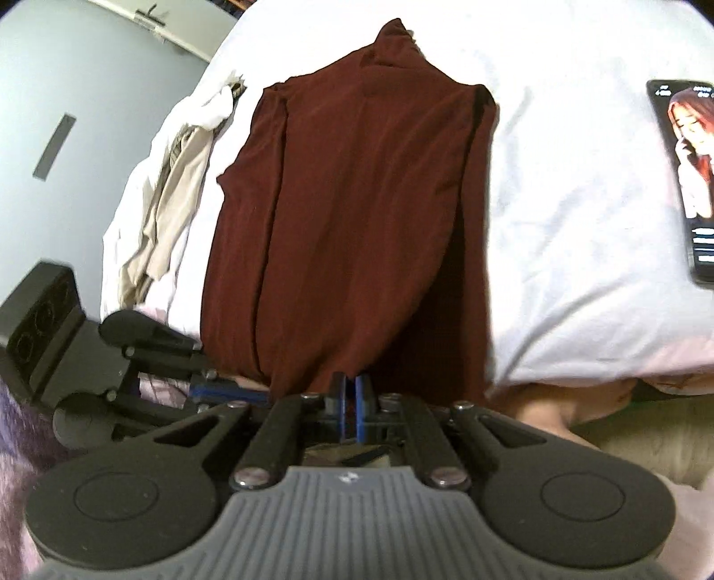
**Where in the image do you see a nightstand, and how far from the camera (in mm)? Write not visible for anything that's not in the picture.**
not visible

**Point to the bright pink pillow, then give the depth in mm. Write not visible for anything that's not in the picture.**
not visible

